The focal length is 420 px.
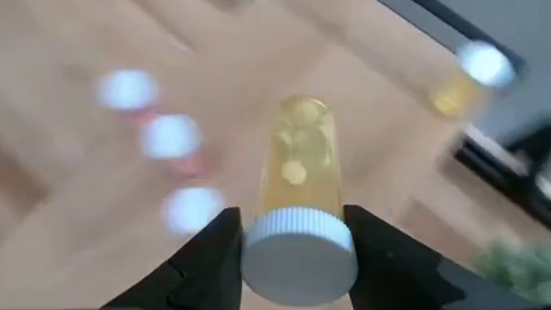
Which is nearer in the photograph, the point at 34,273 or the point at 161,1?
the point at 34,273

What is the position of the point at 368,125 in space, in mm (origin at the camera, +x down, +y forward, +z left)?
(-22, 318, -70)

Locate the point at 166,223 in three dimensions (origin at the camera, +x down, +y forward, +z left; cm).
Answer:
(4.7, 28.5, 7.5)

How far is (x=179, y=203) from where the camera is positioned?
22.8 cm

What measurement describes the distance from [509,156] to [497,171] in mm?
25

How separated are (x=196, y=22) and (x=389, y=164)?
12.33 inches

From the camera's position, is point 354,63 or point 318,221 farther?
point 354,63

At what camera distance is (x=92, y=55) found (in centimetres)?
48.2

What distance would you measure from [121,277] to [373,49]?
9.97 inches

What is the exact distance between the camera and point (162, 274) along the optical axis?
0.067 meters

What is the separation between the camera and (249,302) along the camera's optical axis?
0.905 ft

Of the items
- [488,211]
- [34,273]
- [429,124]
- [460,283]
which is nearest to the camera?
[460,283]

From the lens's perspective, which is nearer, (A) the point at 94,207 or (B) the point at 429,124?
(A) the point at 94,207

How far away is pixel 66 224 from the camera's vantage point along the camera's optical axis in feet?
0.928

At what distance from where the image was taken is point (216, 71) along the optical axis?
31.9 centimetres

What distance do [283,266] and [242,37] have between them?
0.871ft

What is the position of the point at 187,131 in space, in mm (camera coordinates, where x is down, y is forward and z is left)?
(-14, 240, 51)

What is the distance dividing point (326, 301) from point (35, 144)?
453mm

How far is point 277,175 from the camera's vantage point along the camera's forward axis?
0.361 feet

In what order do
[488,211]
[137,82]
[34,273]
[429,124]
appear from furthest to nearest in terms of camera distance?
[488,211] > [429,124] > [34,273] > [137,82]

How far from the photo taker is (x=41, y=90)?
46.8 cm

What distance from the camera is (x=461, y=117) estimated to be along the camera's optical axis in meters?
0.312

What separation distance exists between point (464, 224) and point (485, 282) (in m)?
0.409
